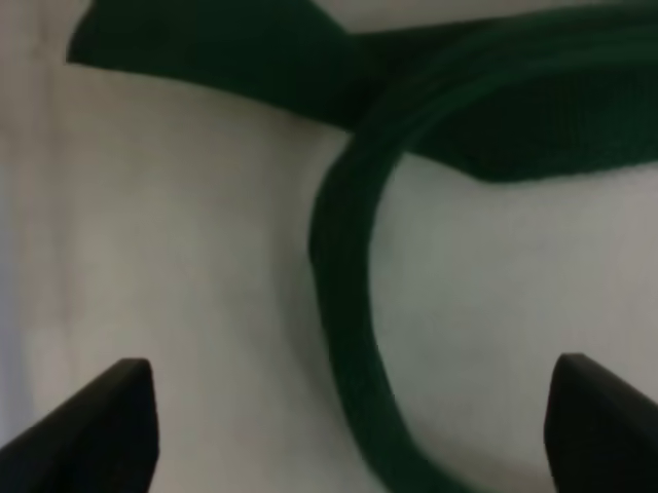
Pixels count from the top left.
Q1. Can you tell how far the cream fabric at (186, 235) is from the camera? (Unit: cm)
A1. 19 centimeters

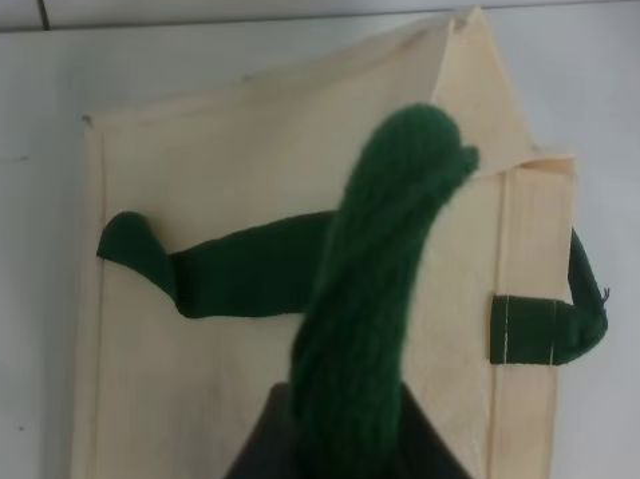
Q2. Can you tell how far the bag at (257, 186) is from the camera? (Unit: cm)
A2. 44 centimeters

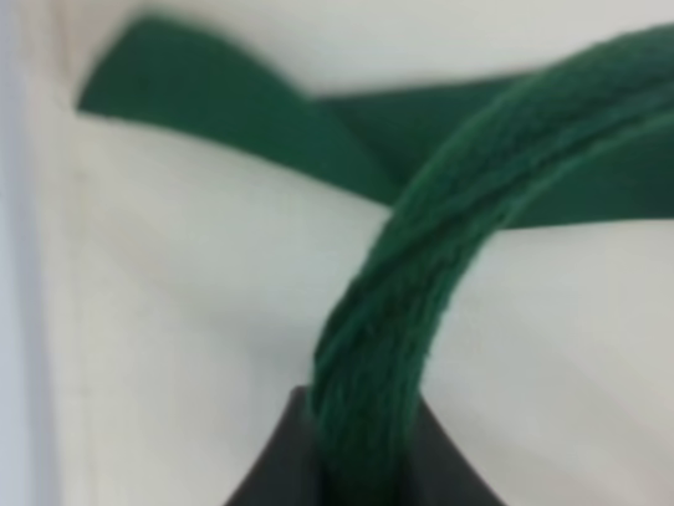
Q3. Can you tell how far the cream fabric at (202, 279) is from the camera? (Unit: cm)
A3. 24 centimeters

